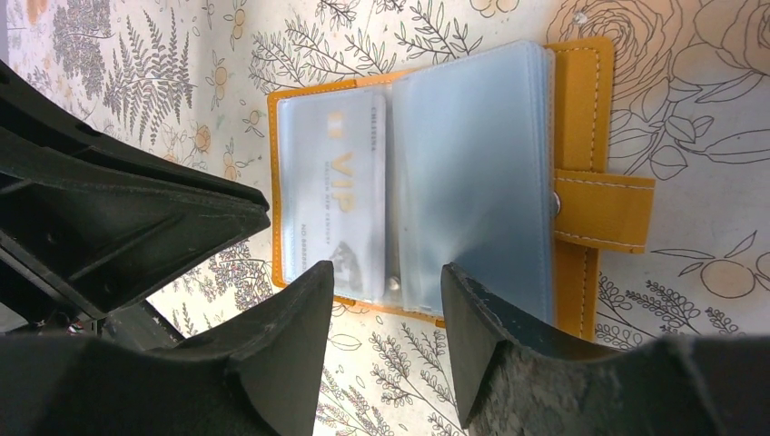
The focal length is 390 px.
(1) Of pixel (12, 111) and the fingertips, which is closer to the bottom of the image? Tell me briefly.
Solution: The fingertips are nearer the bottom of the image than pixel (12, 111).
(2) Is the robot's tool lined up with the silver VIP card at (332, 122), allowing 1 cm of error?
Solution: No.
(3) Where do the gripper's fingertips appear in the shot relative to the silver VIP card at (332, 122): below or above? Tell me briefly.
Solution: In the shot, the gripper's fingertips are below the silver VIP card at (332, 122).
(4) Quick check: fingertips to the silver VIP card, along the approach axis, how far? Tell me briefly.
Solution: About 6.6 cm along the axis.
